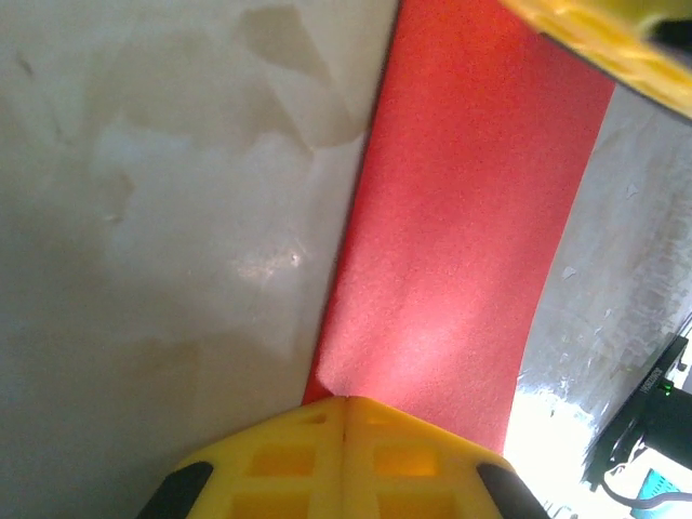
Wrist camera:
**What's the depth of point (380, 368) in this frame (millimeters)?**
roughly 95 millimeters

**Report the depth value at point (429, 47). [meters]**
roughly 0.072 meters

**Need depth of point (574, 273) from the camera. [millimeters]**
roughly 163 millimeters

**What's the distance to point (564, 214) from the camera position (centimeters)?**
roughly 13.6 centimeters

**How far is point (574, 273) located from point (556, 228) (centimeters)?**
roughly 3.8 centimeters

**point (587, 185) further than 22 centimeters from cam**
nope

